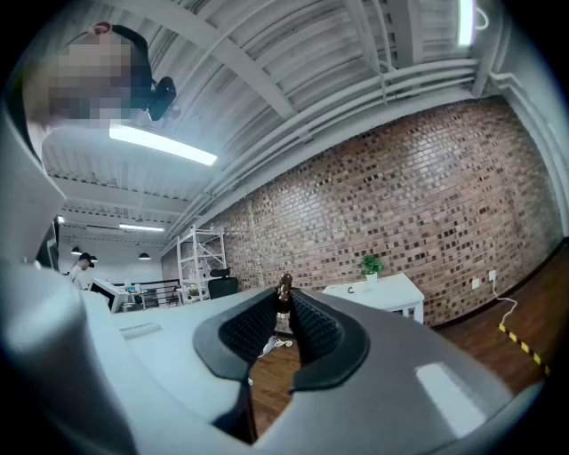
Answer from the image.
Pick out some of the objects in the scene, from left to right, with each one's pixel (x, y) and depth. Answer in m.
black office chair: [224, 285]; 1.839 m
green potted plant: [372, 267]; 1.054 m

